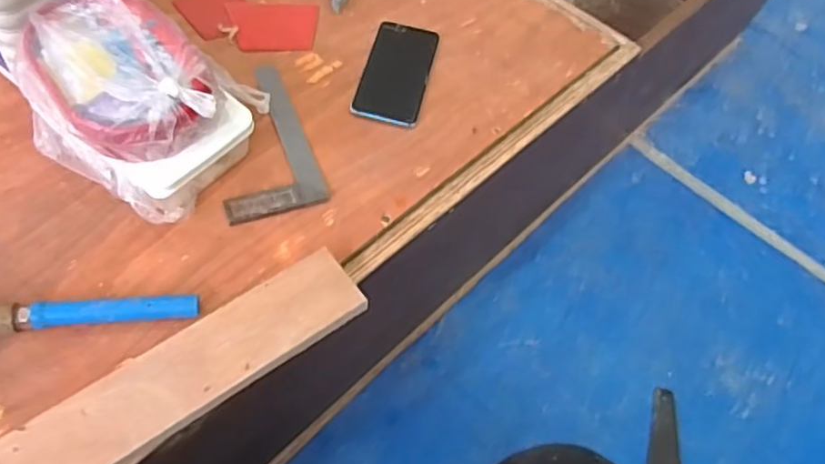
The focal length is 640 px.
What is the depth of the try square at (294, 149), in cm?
66.9
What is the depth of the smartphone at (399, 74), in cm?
73.5
